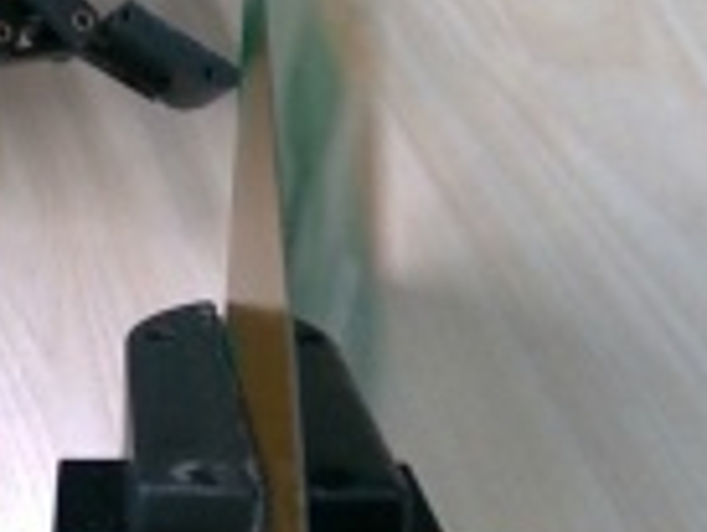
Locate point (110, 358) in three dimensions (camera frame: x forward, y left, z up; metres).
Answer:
(0.324, 0.071, -0.027)

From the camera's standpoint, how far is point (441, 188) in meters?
0.33

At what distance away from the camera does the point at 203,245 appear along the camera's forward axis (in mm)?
335

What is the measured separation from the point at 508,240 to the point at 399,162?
0.04 meters

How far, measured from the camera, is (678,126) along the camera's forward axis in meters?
0.32

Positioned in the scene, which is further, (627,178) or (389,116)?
(389,116)

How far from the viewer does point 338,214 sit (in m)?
0.33

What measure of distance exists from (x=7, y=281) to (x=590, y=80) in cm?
18.1

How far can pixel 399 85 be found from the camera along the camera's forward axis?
1.134 feet

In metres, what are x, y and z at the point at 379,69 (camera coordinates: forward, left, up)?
(0.349, -0.006, 0.059)

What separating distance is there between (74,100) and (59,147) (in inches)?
0.70

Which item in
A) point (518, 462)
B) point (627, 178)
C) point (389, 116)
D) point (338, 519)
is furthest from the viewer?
point (389, 116)

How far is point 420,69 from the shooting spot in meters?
0.35

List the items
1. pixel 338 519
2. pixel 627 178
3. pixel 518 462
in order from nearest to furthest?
pixel 338 519 < pixel 518 462 < pixel 627 178

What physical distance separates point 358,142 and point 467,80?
0.116 feet

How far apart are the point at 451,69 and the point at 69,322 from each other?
13.5 centimetres

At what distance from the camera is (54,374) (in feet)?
1.06

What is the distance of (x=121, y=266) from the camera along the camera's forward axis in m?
0.34

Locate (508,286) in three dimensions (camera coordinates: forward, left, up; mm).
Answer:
(312, -39, -6)

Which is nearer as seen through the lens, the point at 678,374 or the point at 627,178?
the point at 678,374

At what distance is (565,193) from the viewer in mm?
321

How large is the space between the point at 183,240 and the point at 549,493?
0.414 ft
